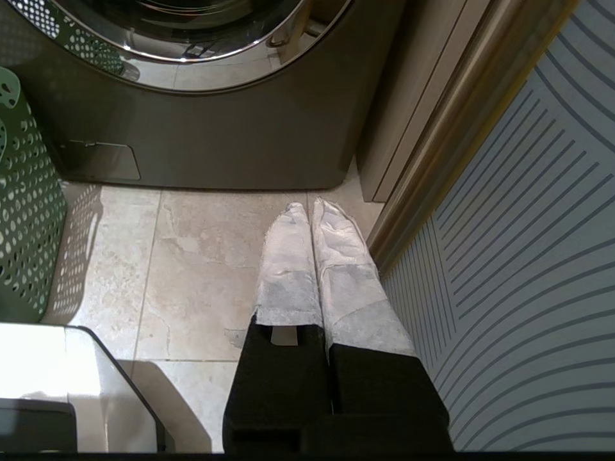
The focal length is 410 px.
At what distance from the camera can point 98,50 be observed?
0.602 meters

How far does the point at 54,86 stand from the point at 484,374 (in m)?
0.759

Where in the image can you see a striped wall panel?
(568,225)

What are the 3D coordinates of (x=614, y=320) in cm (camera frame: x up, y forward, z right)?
(-4.6, 22.0, 15.6)

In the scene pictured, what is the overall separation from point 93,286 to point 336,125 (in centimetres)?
57.7

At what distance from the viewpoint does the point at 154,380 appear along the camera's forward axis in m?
0.720

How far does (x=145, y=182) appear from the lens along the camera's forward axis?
0.895 meters

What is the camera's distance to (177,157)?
2.723 feet

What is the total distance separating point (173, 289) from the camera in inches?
32.00

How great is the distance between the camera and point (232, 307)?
81.4 centimetres

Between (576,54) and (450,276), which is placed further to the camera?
(450,276)

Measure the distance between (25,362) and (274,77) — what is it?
1.791 ft

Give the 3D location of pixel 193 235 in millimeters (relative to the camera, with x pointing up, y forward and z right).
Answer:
(-9, 881, -251)

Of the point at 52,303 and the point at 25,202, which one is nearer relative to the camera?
the point at 25,202

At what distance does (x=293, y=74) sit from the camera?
678mm

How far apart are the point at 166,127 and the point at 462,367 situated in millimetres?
646

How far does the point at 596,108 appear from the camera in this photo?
0.236 meters

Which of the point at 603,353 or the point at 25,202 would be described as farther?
the point at 25,202
